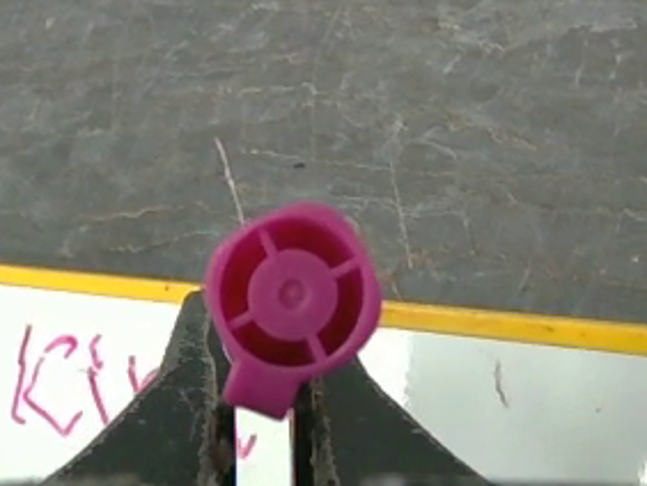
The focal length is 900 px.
Question: Which lies at a shorter distance from the camera: the point at (x=147, y=159) or the point at (x=253, y=271)?
1. the point at (x=253, y=271)
2. the point at (x=147, y=159)
Answer: 1.

Question: What's the depth to the point at (x=450, y=223)?
1. 3265 millimeters
2. 394 millimeters
3. 1613 millimeters
4. 797 millimeters
Answer: 2.

Question: How far is the point at (x=547, y=99) from me, looking through this camera?
1. 407 millimeters
2. 1272 millimeters
3. 870 millimeters
4. 595 millimeters
Answer: 1.

Question: When you look at this photo, can you tell me which of the two, the point at (x=88, y=63) or the point at (x=595, y=230), is positioned farther away from the camera that took it?
1. the point at (x=595, y=230)
2. the point at (x=88, y=63)
Answer: 2.

Question: Distance from the point at (x=450, y=223) to the point at (x=88, y=63)?
1. 282 millimeters
2. 524 millimeters
Answer: 1.

Question: 200 millimeters — is the point at (x=260, y=253) closer than that to the camera?
1. No
2. Yes
Answer: 2.

Question: Give me the direct distance from the point at (x=147, y=159) to the point at (x=253, y=271).
1. 213 millimeters
2. 414 millimeters
Answer: 2.

